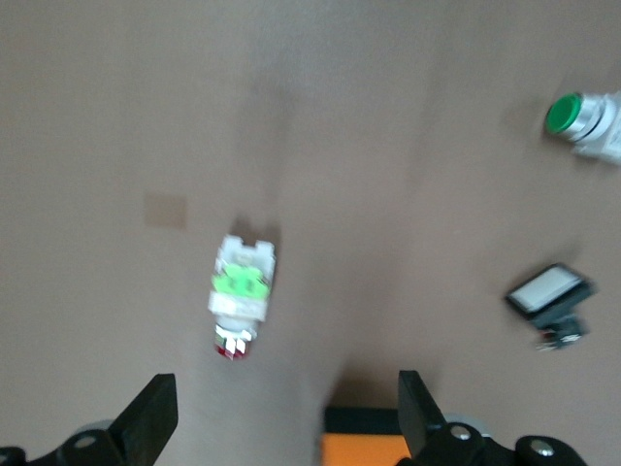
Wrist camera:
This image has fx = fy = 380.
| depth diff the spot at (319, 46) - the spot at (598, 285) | -1.9 inches |
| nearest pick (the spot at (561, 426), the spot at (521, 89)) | the spot at (521, 89) |
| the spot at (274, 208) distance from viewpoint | 10.4 inches |
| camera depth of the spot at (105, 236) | 10.3 inches |
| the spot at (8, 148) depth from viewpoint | 9.7 inches |
